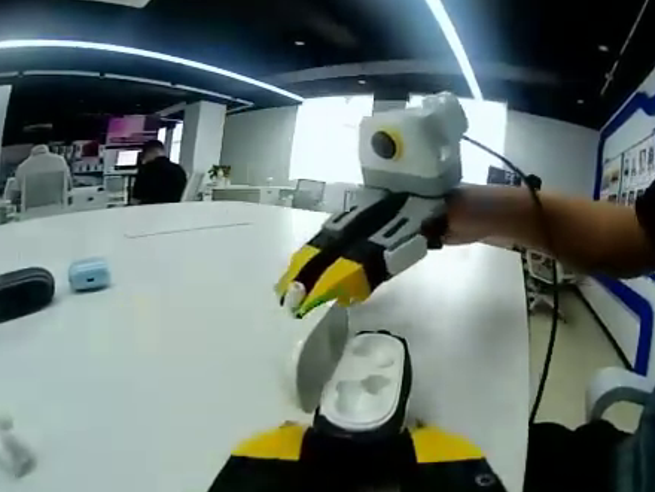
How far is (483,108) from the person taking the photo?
4.105 meters

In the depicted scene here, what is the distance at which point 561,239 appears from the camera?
252 mm

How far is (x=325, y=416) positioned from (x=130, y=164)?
3435mm

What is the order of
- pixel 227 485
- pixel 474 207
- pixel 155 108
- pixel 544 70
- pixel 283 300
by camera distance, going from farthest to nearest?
pixel 155 108 > pixel 544 70 > pixel 474 207 > pixel 283 300 > pixel 227 485

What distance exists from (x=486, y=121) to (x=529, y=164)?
93.7 cm

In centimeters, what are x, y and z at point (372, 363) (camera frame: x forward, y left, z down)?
(10.9, -1.6, 4.3)

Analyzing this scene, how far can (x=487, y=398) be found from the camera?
14.6 cm

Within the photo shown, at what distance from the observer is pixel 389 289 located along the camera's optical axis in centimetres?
32.7

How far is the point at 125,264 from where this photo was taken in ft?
1.053

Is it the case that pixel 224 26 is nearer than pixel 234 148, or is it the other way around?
pixel 224 26

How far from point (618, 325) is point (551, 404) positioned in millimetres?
1430

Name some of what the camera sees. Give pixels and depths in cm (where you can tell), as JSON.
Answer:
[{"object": "white table", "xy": [171, 379], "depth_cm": 14.2}, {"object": "small white earbud", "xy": [298, 298], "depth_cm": 20.3}, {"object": "black case", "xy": [17, 294]}, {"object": "blue case", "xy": [90, 275], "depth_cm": 23.3}, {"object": "white earbud case", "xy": [366, 383], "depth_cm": 10.0}]

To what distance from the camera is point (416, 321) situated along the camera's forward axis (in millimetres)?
251

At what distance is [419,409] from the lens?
139 millimetres

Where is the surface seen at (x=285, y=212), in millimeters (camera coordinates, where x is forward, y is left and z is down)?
(945, 129, -102)

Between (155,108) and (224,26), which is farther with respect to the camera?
(155,108)

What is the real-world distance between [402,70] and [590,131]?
2.911 meters

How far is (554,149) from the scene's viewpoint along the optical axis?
3.539 m
